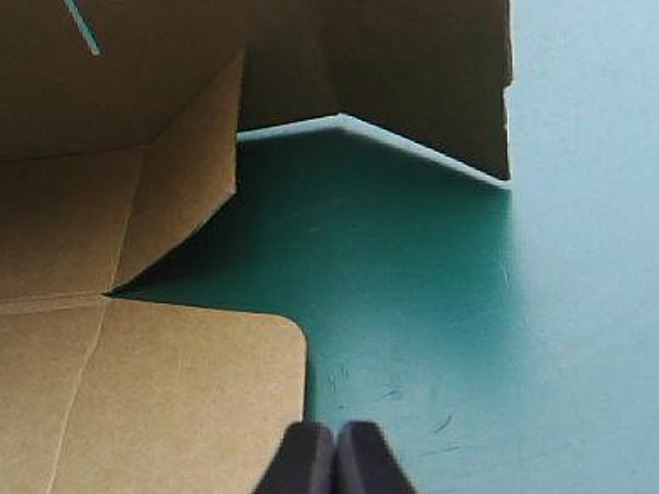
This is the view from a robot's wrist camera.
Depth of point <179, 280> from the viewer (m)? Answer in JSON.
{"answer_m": 0.370}
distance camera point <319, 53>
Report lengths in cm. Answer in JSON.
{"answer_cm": 35.8}
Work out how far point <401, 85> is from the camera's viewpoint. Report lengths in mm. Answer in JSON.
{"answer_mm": 351}
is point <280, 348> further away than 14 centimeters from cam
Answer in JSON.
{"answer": true}
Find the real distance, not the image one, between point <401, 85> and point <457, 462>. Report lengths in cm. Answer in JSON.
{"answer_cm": 15.6}
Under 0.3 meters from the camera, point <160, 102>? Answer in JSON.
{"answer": false}
